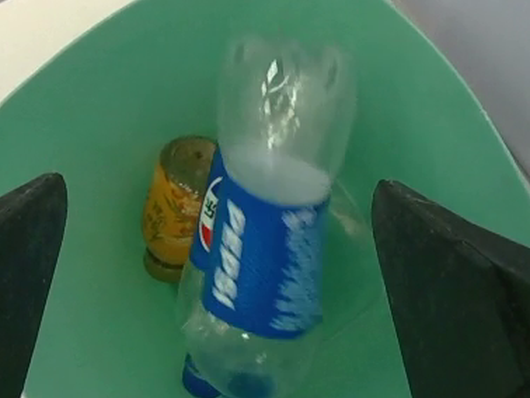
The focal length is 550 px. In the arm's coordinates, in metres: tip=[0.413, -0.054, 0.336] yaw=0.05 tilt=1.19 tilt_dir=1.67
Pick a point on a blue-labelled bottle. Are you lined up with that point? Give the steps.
Blue-labelled bottle: at (269, 261)
Where the gripper would land if it went straight down: (256, 242)
Error right in the image ≈ 0.006 m
Error up in the image ≈ -0.010 m
Image right, in the arm's axes = (cos(yaw), sin(yaw)) = (cos(0.05), sin(0.05)) = (0.999, 0.050)
Image up, in the arm's axes = (-sin(yaw), cos(yaw)) = (-0.050, 0.999)
Move = error right × image right + error up × image up = 0.006 × (0.999, 0.050) + (-0.010) × (-0.050, 0.999) = (0.006, -0.010) m
Goal = tip + move = (0.413, -0.054) + (0.006, -0.010) = (0.419, -0.064) m
Length of the move = √(0.006² + (-0.010)²) = 0.012 m
Lined up (within 0.02 m)? 0.012 < 0.02, so yes
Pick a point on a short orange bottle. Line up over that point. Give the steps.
Short orange bottle: at (174, 205)
Where the gripper would land if it went straight down: (256, 242)
Error right in the image ≈ -0.061 m
Error up in the image ≈ 0.033 m
Image right, in the arm's axes = (cos(yaw), sin(yaw)) = (cos(0.05), sin(0.05)) = (0.999, 0.050)
Image up, in the arm's axes = (-sin(yaw), cos(yaw)) = (-0.050, 0.999)
Move = error right × image right + error up × image up = -0.061 × (0.999, 0.050) + 0.033 × (-0.050, 0.999) = (-0.063, 0.030) m
Goal = tip + move = (0.413, -0.054) + (-0.063, 0.030) = (0.350, -0.024) m
Length of the move = √((-0.063)² + 0.030²) = 0.070 m
Lined up before the move (within 0.02 m)? 0.070 ≥ 0.02, so no
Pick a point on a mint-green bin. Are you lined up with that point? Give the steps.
Mint-green bin: at (66, 135)
Where the gripper would land if it went straight down: (256, 242)
Error right in the image ≈ -0.099 m
Error up in the image ≈ 0.054 m
Image right, in the arm's axes = (cos(yaw), sin(yaw)) = (cos(0.05), sin(0.05)) = (0.999, 0.050)
Image up, in the arm's axes = (-sin(yaw), cos(yaw)) = (-0.050, 0.999)
Move = error right × image right + error up × image up = -0.099 × (0.999, 0.050) + 0.054 × (-0.050, 0.999) = (-0.102, 0.049) m
Goal = tip + move = (0.413, -0.054) + (-0.102, 0.049) = (0.311, -0.005) m
Length of the move = √((-0.102)² + 0.049²) = 0.113 m
Lined up (within 0.02 m)? 0.113 ≥ 0.02, so no
